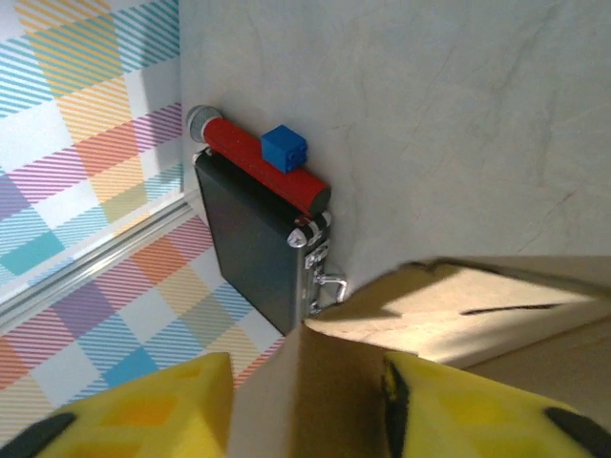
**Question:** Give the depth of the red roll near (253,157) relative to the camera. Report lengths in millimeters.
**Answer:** ~444 millimeters

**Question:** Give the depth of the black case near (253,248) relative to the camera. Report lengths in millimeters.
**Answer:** ~515 millimeters

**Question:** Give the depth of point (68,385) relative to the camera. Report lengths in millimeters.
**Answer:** ~696 millimeters

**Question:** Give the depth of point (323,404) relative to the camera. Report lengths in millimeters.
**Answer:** ~92 millimeters

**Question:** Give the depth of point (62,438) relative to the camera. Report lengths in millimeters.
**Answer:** ~57 millimeters

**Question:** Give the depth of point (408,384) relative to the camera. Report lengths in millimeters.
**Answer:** ~73 millimeters

